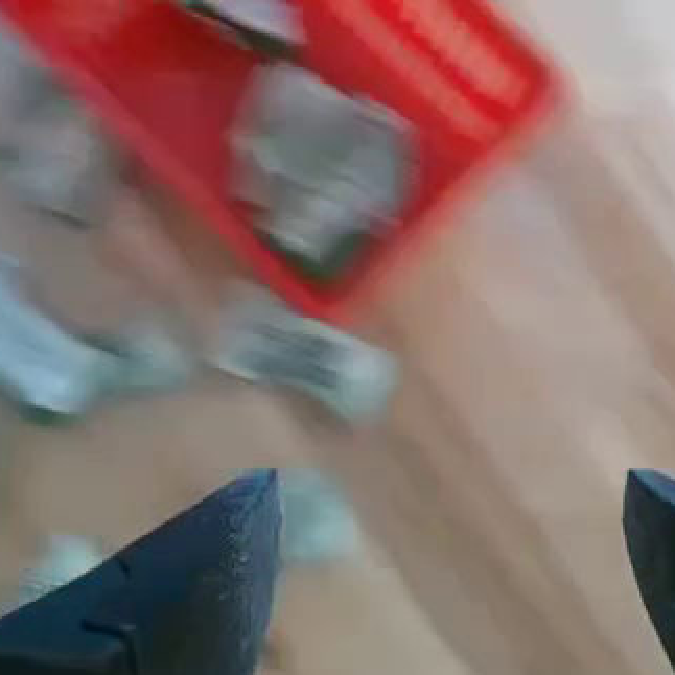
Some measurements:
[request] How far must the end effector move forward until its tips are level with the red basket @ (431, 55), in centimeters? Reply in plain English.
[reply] In the gripper's forward direction, the gap from the tips to the red basket @ (431, 55) measures 19.5 centimeters.
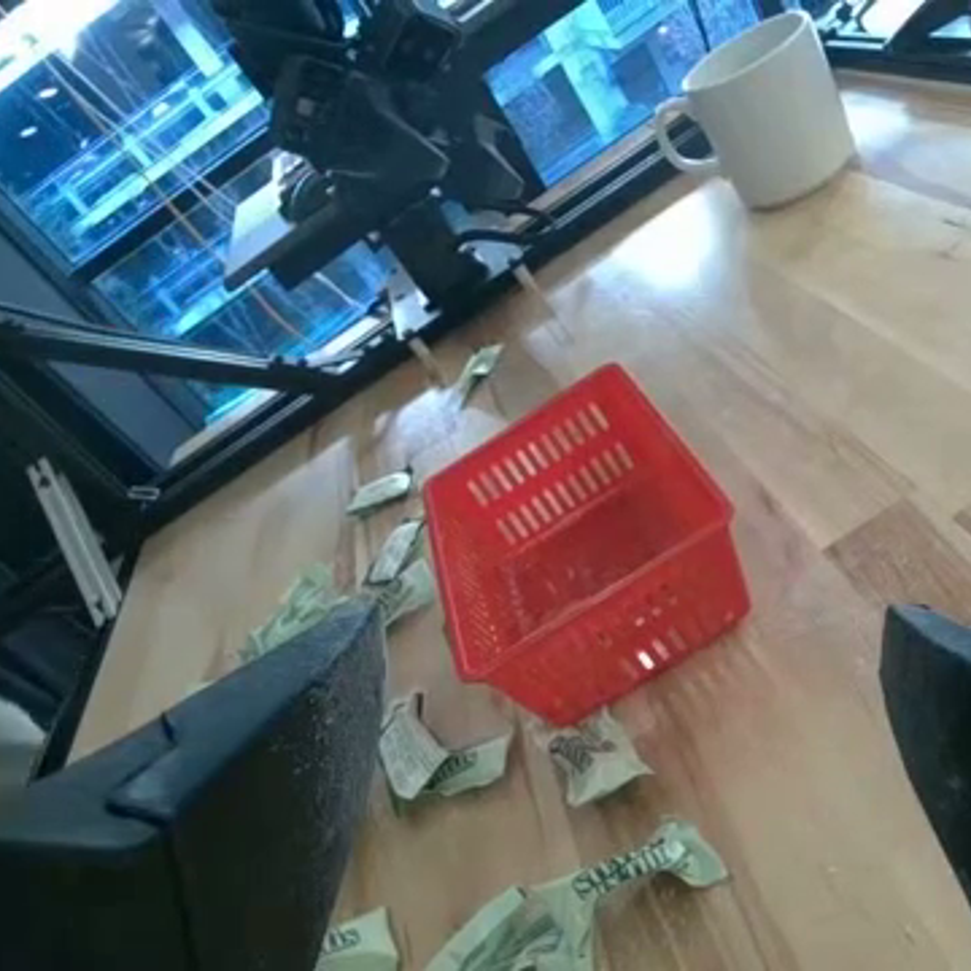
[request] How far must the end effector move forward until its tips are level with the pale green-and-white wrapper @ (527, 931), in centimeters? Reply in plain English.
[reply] In the gripper's forward direction, the gap from the tips to the pale green-and-white wrapper @ (527, 931) measures 12.0 centimeters.
